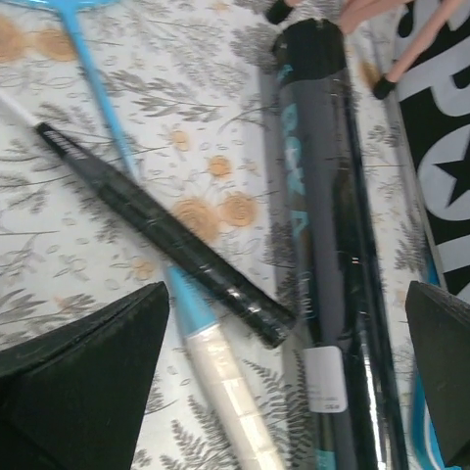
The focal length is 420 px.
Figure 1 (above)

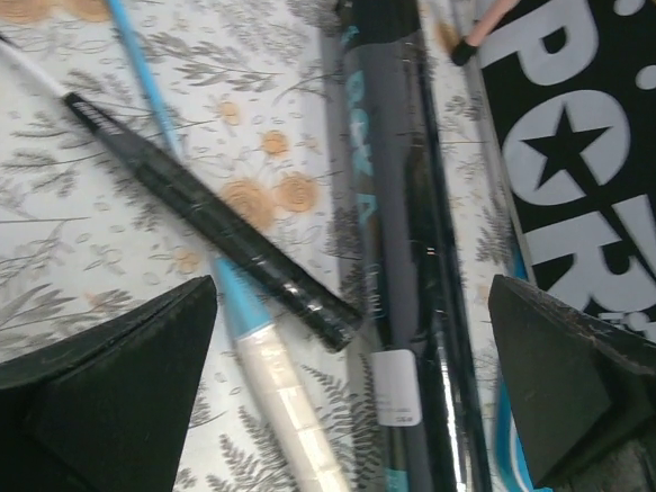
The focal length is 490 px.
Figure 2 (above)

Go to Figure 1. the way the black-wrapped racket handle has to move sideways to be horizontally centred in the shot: right.
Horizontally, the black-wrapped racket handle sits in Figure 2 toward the left.
